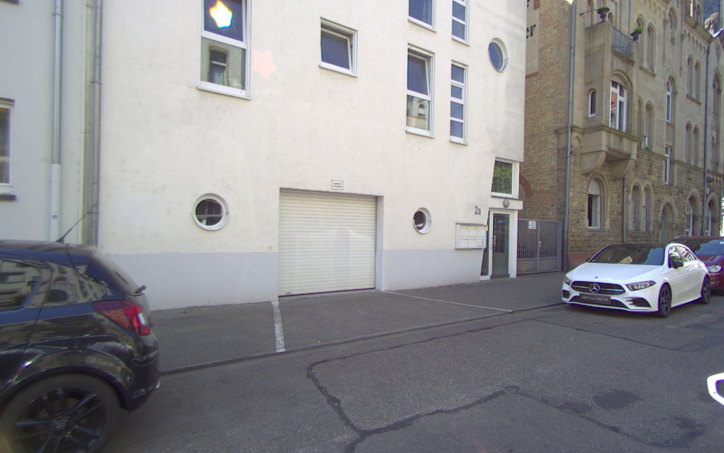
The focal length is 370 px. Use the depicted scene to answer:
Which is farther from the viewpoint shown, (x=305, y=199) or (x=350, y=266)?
(x=350, y=266)

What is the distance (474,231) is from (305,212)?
17.5ft

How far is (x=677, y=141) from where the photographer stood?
67.6 feet

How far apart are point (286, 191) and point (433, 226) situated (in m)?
4.24

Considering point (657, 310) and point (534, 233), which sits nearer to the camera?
point (657, 310)

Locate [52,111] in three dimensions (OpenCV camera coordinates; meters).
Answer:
(-4.68, -1.67, 5.68)

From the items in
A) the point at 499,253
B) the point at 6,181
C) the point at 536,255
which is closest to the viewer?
the point at 6,181

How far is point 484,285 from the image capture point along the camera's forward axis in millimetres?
10153

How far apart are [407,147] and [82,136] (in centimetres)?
684

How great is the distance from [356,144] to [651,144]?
58.0ft

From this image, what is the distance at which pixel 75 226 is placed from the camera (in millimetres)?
5982

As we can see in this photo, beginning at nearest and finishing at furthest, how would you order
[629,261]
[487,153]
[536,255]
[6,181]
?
[6,181] → [629,261] → [487,153] → [536,255]

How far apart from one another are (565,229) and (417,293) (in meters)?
8.36

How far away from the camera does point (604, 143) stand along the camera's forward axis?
563 inches

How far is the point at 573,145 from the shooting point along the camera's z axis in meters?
14.5

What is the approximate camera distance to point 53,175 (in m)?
5.75

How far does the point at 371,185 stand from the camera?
917 cm

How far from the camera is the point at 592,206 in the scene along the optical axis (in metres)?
16.3

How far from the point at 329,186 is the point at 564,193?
10.2m

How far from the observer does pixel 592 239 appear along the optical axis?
1538 centimetres

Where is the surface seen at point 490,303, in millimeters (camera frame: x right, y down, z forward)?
(2757, 1597, 8016)

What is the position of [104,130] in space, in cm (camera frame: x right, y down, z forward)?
(-424, -151, 619)
